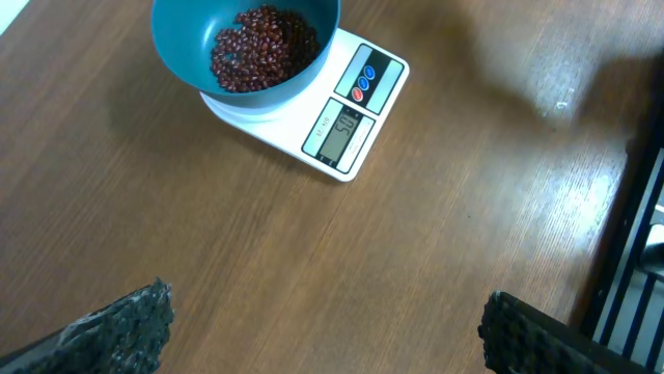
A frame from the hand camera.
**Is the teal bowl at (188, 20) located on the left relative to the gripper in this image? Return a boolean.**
True

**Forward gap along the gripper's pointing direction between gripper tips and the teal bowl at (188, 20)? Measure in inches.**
Still 11.8 inches.

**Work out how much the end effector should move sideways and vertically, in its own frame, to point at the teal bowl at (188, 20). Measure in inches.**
Move 5.6 inches to the left and 3.0 inches up.

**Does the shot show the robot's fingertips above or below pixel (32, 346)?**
The robot's fingertips appear above pixel (32, 346) in the shot.

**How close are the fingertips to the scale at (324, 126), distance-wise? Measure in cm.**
Roughly 27.7 centimetres.

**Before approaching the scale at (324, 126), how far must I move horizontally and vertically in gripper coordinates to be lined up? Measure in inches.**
The in-plane displacement from the gripper axis to the scale at (324, 126) amounts to 0.3 inches to the left and 1.0 inches down.

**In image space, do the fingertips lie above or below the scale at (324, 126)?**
The fingertips appear below the scale at (324, 126) in the picture.

